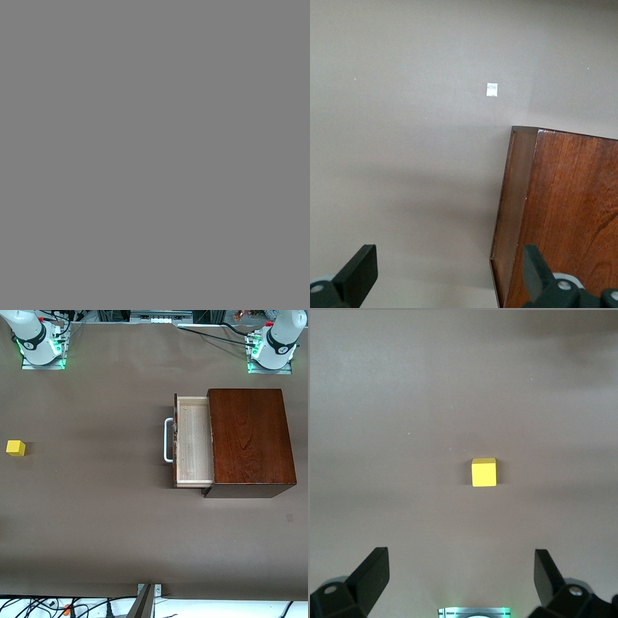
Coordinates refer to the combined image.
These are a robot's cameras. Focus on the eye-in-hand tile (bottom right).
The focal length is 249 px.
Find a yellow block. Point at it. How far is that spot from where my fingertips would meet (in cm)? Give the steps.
Where the fingertips would meet: at (464, 555), depth ≈ 16.4 cm
Yellow block: at (484, 472), depth ≈ 50.7 cm
Ahead = object depth - fingertip depth = 50.7 - 16.4 = 34.3 cm
Right of the fingertips ≈ 1.9 cm
Down from the fingertips ≈ -4.4 cm
Distance = √(ahead² + right² + down²) = √(34.3² + 1.9² + (-4.4)²) = 34.6 cm
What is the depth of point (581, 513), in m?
0.576
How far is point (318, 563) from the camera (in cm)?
63.4
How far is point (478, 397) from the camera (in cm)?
51.8
